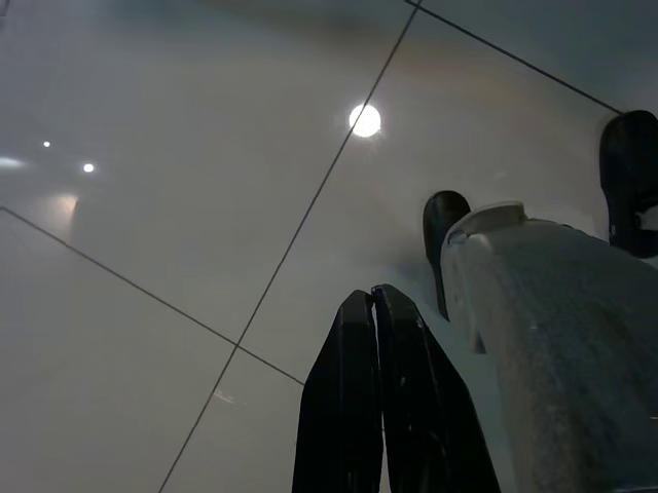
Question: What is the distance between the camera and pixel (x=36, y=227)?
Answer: Somewhere near 73.7 cm.

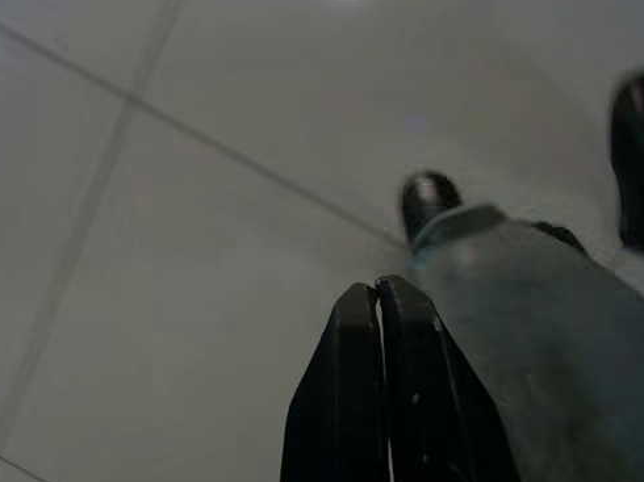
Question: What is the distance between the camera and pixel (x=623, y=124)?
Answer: Somewhere near 55.6 cm.

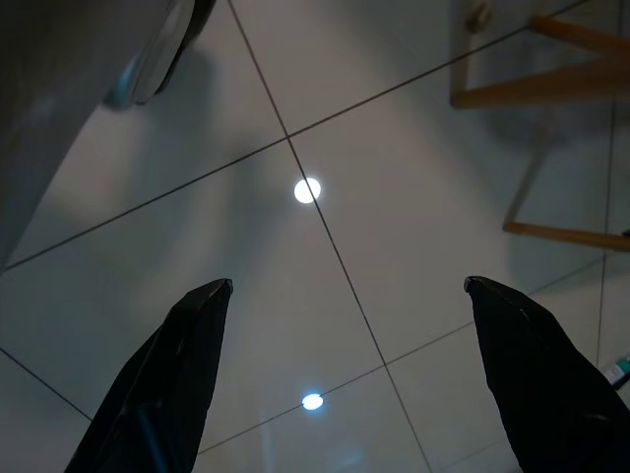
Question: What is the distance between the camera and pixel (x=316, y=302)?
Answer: Somewhere near 81.0 cm.

